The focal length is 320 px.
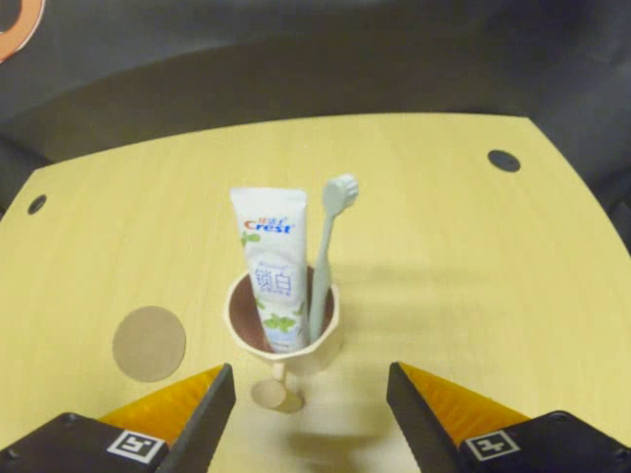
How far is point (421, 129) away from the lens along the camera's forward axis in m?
0.461

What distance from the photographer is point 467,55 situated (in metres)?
0.379

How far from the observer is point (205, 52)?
375 mm

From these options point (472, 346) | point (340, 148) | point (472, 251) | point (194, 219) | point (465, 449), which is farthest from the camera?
point (340, 148)

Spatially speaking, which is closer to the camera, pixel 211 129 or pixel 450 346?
pixel 450 346

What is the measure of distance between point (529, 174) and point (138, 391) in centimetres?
56.1

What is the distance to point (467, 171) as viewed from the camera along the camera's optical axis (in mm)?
390

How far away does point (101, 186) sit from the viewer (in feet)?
1.499

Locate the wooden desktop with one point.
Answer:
(468,285)

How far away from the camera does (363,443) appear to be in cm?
20.0

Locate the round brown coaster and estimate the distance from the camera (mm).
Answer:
[149, 344], 270 mm

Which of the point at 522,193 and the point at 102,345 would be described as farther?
the point at 522,193

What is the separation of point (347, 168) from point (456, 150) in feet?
0.551

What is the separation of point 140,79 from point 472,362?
596 mm

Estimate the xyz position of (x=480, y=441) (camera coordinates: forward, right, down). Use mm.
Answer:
(66, 49, 66)

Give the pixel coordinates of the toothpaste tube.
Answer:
[272,256]

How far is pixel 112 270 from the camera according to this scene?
33.3 centimetres

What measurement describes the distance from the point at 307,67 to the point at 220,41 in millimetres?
132

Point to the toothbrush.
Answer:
[319, 292]

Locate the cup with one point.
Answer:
[243,318]

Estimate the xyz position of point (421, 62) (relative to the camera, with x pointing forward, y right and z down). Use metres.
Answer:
(0.400, 0.159, -0.298)

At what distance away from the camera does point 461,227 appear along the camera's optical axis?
0.330 metres
